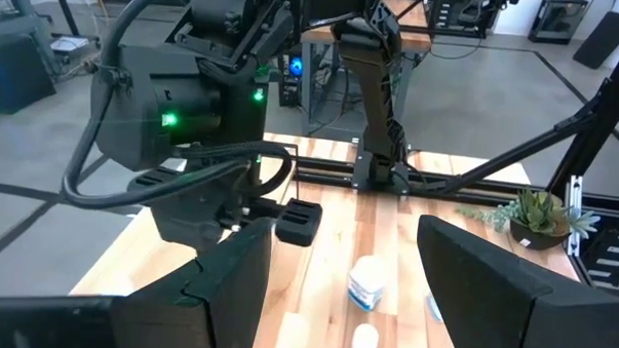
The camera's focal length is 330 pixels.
- Which object has the greater depth, the spot at <46, 184> or the spot at <471, 137>?
- the spot at <471, 137>
- From the spot at <536, 107>, how far is the spot at <195, 141>, in meters?
- 3.68m
- Please tell me the depth of the spot at <250, 334> as seen from the camera. Use meters.
- 0.09m
- Report the point-to-point distance between the spot at <46, 184> and the spot at <11, 40>. Use meters.
- 1.64m
- How far off is the spot at <471, 137> from the spot at <509, 70>, in meters?
- 1.84m
- The spot at <509, 70> and the spot at <536, 107>: which one is nearer to the camera?
- the spot at <536, 107>
- Compute the depth of the spot at <195, 141> in camera coordinates. Use meters.
- 0.24m
